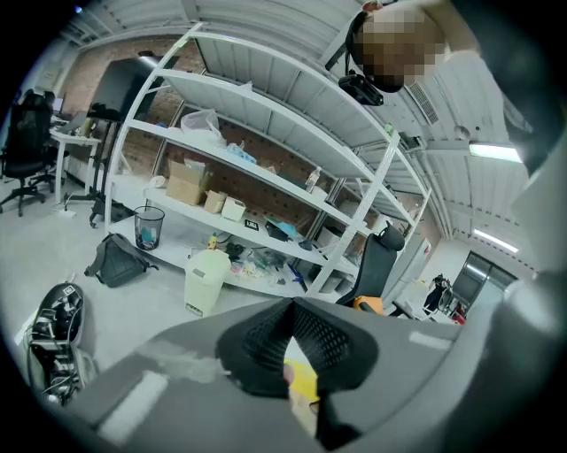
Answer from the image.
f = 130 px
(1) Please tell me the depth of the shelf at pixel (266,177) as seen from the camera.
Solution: 0.775 meters
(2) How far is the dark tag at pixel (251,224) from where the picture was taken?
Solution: 1.006 meters
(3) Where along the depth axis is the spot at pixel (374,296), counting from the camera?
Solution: 0.886 meters
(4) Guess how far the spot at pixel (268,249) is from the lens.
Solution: 1.387 meters
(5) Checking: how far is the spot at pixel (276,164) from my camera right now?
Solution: 1.302 meters
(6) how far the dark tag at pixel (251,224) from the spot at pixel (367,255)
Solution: 0.852 meters
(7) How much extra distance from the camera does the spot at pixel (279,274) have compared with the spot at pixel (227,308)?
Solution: 0.431 meters
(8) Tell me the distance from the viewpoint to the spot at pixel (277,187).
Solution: 1.327 meters
